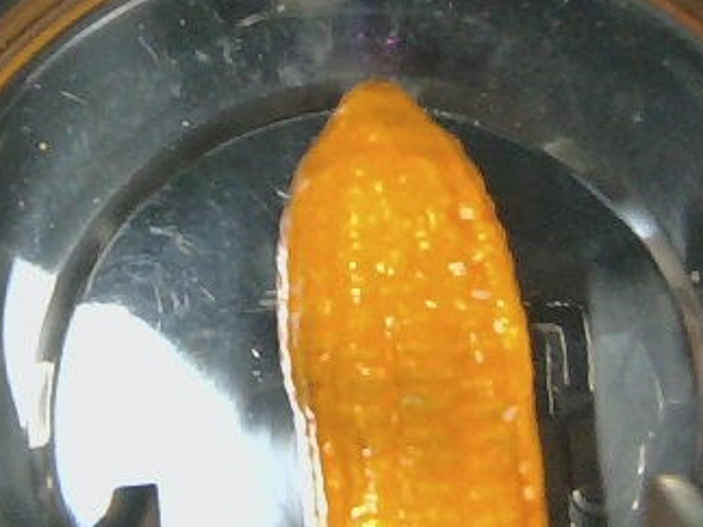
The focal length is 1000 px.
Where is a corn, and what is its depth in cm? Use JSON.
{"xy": [402, 322], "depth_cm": 15.2}
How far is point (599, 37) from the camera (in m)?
0.18
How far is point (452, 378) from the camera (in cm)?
15.3
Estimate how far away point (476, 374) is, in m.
0.15
